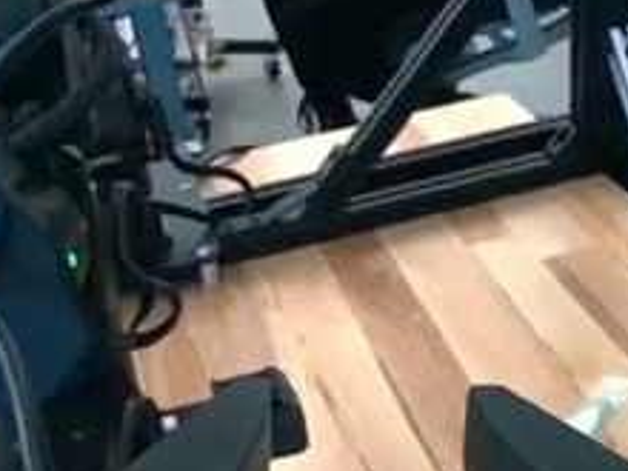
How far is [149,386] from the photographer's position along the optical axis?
560mm

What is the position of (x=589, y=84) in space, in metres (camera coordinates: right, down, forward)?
(0.197, -0.108, 0.675)

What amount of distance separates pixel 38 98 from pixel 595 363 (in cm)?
34.9

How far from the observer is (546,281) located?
1.973 ft

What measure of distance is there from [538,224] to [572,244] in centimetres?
3.6

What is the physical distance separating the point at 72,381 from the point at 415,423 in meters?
0.26

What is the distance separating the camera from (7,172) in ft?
0.88

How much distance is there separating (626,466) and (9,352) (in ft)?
0.69

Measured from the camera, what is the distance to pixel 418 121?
2.760ft

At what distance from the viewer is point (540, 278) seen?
0.60m

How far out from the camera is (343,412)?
0.52 metres

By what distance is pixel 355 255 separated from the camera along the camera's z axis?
26.10 inches

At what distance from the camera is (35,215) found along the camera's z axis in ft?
0.85

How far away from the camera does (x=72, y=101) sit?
303mm

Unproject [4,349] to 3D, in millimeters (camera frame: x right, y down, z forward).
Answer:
(-88, 32, 258)

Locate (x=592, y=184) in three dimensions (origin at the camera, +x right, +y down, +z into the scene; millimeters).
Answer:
(209, -38, 703)

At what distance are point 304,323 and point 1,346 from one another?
13.78 inches

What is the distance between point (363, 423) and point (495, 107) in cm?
42.5
